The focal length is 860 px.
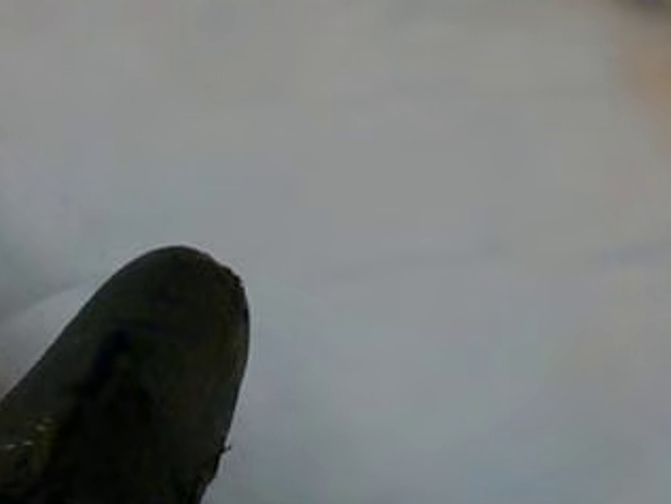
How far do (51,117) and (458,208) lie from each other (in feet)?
0.942

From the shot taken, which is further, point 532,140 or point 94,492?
point 532,140

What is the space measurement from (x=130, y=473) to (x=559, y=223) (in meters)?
0.253

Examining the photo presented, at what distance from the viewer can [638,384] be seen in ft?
0.809

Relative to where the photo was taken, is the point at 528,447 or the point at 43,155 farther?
the point at 43,155

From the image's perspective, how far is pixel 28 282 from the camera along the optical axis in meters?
0.421

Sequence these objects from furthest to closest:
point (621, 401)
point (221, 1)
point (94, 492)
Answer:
point (221, 1)
point (621, 401)
point (94, 492)

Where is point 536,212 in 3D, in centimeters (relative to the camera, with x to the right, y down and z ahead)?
(7.6, -1.4, 31.6)

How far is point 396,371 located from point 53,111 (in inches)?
12.80

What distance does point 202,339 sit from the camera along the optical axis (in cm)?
9.1

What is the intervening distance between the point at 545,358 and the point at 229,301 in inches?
7.34

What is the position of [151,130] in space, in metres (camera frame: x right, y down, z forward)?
(-0.094, -0.064, 0.470)

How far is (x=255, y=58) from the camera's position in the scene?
1.624 ft

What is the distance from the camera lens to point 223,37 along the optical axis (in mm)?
531

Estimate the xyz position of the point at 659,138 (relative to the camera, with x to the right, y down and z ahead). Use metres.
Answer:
(0.126, -0.044, 0.319)

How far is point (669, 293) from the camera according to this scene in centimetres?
26.3

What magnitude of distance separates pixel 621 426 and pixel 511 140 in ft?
0.493

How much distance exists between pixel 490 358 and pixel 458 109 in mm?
150

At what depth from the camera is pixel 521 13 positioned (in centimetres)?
43.5

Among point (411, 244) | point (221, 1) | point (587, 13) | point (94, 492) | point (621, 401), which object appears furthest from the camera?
point (221, 1)

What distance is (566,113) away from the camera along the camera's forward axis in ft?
1.164

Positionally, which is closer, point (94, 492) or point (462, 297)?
point (94, 492)

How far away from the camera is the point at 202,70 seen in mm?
503
